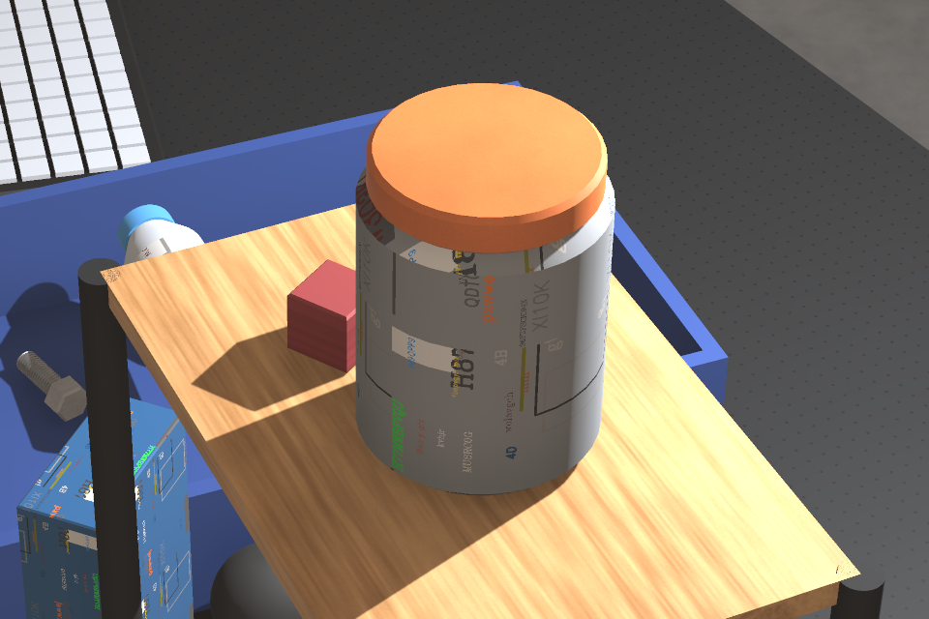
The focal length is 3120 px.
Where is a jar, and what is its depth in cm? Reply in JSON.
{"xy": [482, 288], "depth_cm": 102.1}
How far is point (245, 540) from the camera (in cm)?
149.0
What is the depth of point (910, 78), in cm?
330.0
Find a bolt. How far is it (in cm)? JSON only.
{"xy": [54, 386], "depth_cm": 160.2}
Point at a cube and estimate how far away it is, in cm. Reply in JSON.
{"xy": [324, 316], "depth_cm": 112.5}
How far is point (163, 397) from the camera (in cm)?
162.5
